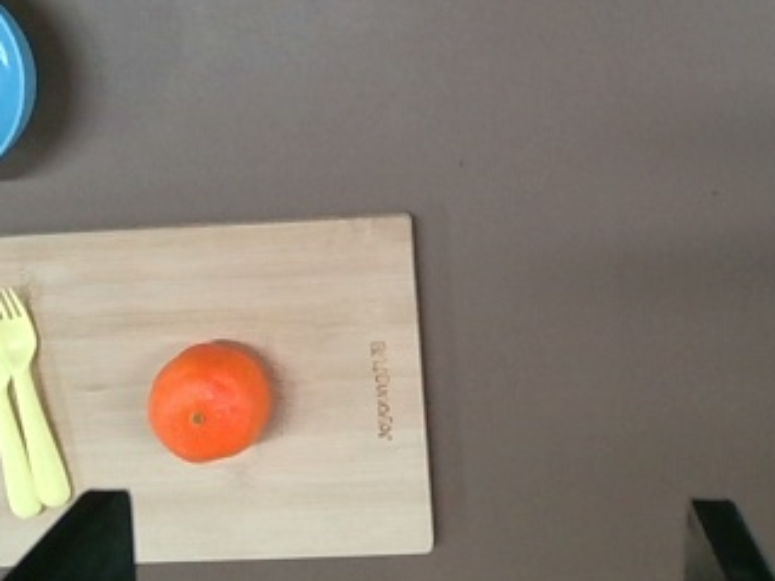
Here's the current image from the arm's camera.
Tell me how far the end effector's fingertips are from the orange at 211,398.
Answer: ~445 millimetres
